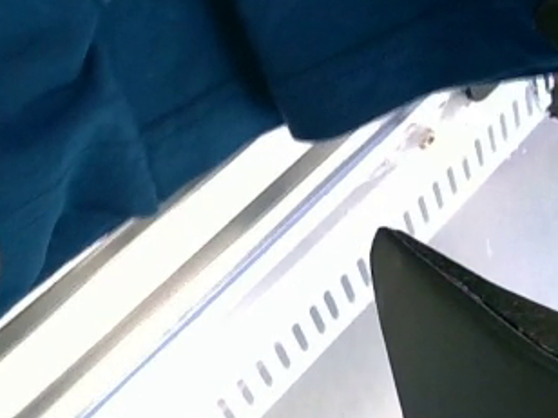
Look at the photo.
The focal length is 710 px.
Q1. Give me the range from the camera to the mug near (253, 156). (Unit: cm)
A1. Not in this picture.

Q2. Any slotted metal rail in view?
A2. Yes.

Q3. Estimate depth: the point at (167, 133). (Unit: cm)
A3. 23.0

